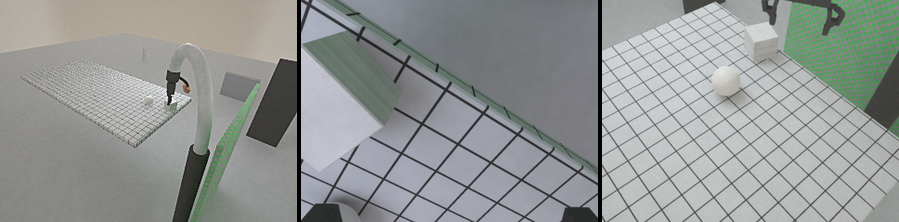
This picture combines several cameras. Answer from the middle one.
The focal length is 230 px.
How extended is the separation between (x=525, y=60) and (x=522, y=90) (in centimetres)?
11.6

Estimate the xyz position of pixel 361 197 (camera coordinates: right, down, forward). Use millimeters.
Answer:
(-86, 85, 225)

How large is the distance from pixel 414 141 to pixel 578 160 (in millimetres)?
149

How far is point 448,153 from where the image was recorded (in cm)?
20.1

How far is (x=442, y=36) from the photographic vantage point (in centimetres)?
81.2

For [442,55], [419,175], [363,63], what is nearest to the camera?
[363,63]

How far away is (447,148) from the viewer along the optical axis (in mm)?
199

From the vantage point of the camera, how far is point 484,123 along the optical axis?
0.618ft

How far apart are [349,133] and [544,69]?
85.0 cm

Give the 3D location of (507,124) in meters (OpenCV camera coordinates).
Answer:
(0.047, 0.011, 0.189)

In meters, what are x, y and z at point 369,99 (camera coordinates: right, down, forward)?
(-0.045, -0.006, 0.131)

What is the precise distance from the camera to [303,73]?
0.11 meters

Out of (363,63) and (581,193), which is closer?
(363,63)

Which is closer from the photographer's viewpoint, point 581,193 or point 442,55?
point 581,193

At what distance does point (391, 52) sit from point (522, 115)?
85.0cm

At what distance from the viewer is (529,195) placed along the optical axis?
222mm

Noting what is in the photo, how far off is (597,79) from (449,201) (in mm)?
874

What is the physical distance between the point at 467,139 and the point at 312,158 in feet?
0.37

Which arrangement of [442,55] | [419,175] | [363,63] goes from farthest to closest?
[442,55] → [419,175] → [363,63]

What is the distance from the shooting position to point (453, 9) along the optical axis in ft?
2.54

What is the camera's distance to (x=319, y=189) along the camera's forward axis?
0.22 m

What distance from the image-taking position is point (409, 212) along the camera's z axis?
0.767ft
